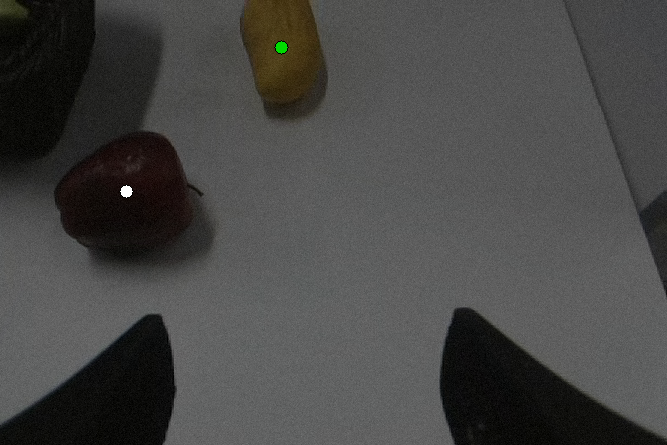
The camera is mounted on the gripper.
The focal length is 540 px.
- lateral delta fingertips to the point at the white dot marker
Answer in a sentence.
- The lateral move that lines the hand up with the point at the white dot marker is 10.2cm to the left.
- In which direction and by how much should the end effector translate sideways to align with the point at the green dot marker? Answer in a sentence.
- Centering the tool tip on the point at the green dot marker calls for a sideways translation of 1.6cm to the left.
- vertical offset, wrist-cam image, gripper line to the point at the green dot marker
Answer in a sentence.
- Seen from the wrist camera, the point at the green dot marker sits off the gripper axis vertically, at 4.1cm up.
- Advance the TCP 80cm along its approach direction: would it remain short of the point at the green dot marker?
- no
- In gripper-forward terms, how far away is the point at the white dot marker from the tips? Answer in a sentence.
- Along where the gripper points, the separation between its tips and the point at the white dot marker is 19.6cm.
